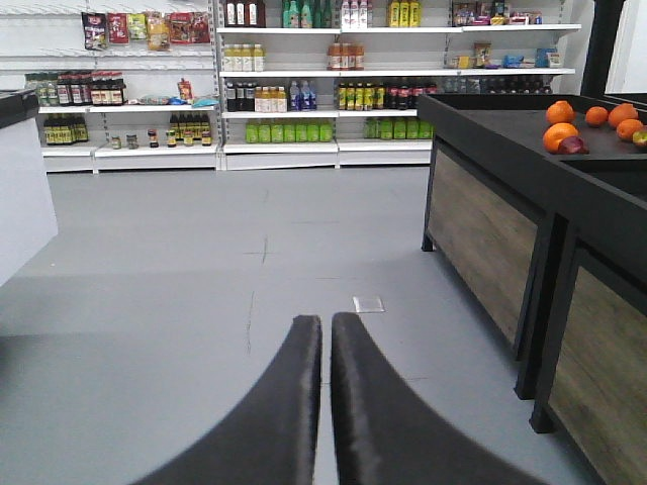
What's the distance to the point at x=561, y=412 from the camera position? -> From the viewpoint of this photo, the point at x=561, y=412 is 125 cm away.
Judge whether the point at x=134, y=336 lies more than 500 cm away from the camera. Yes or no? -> No
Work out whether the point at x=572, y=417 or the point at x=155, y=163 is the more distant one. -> When the point at x=572, y=417 and the point at x=155, y=163 are compared by camera distance, the farther is the point at x=155, y=163.
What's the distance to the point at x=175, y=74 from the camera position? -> The distance from the camera to the point at x=175, y=74 is 406 cm.
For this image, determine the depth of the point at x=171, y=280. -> From where the picture was taken, the point at x=171, y=280 is about 225 cm away.
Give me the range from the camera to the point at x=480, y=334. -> The estimated depth of the point at x=480, y=334 from the camera is 183 cm.
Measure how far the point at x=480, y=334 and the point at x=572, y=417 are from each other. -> The distance of the point at x=480, y=334 from the point at x=572, y=417 is about 63 cm.
